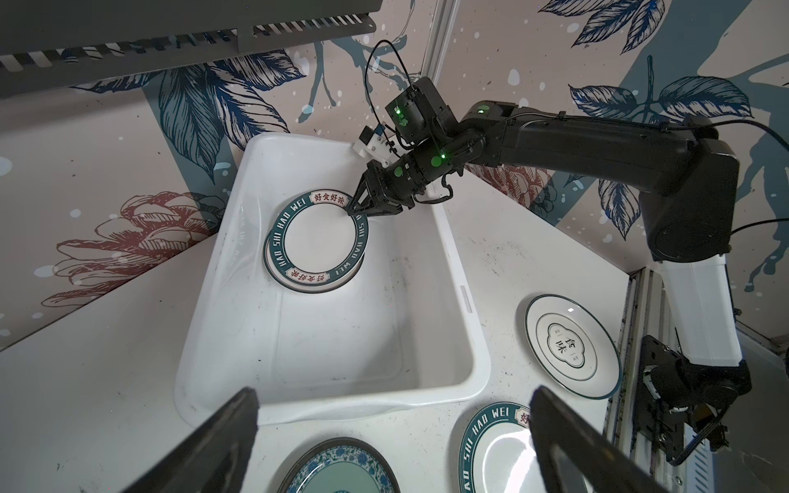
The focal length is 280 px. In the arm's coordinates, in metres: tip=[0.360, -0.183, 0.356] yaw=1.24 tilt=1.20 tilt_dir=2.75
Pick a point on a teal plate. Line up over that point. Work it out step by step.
Teal plate: at (341, 466)
Spot straight below the gripper: (345, 478)
Gap right in the image ~ -0.006 m
Gap up in the image ~ 0.012 m
Image right, in the arm's axes = (cos(yaw), sin(yaw)) = (cos(1.24), sin(1.24)) = (0.325, 0.946)
Image up, in the arm's axes = (-sin(yaw), cos(yaw)) = (-0.946, 0.325)
Move = gap right * image right + gap up * image up = -0.006 * (0.325, 0.946) + 0.012 * (-0.946, 0.325) = (-0.013, -0.002) m
Target = tip + move = (0.360, -0.183) + (-0.013, -0.002) = (0.347, -0.185) m
Length of the move = sqrt((-0.013)**2 + (-0.002)**2) = 0.013 m
Lined up already (within 0.02 m)? 0.013 < 0.02, so yes
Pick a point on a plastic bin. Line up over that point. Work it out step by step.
Plastic bin: at (371, 348)
Spot straight below the gripper: (345, 478)
Gap right in the image ~ 0.026 m
Gap up in the image ~ 0.153 m
Image right, in the arm's axes = (cos(yaw), sin(yaw)) = (cos(1.24), sin(1.24)) = (0.325, 0.946)
Image up, in the arm's axes = (-sin(yaw), cos(yaw)) = (-0.946, 0.325)
Move = gap right * image right + gap up * image up = 0.026 * (0.325, 0.946) + 0.153 * (-0.946, 0.325) = (-0.136, 0.074) m
Target = tip + move = (0.360, -0.183) + (-0.136, 0.074) = (0.224, -0.109) m
Length of the move = sqrt((-0.136)**2 + 0.074**2) = 0.155 m
Lined up already (within 0.02 m)? 0.155 >= 0.02, so no
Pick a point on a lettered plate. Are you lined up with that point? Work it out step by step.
Lettered plate: at (316, 240)
Spot straight below the gripper: (345, 478)
Gap right in the image ~ -0.086 m
Gap up in the image ~ 0.318 m
Image right, in the arm's axes = (cos(yaw), sin(yaw)) = (cos(1.24), sin(1.24)) = (0.325, 0.946)
Image up, in the arm's axes = (-sin(yaw), cos(yaw)) = (-0.946, 0.325)
Move = gap right * image right + gap up * image up = -0.086 * (0.325, 0.946) + 0.318 * (-0.946, 0.325) = (-0.329, 0.022) m
Target = tip + move = (0.360, -0.183) + (-0.329, 0.022) = (0.031, -0.161) m
Length of the move = sqrt((-0.329)**2 + 0.022**2) = 0.330 m
Lined up (within 0.02 m)? 0.330 >= 0.02, so no
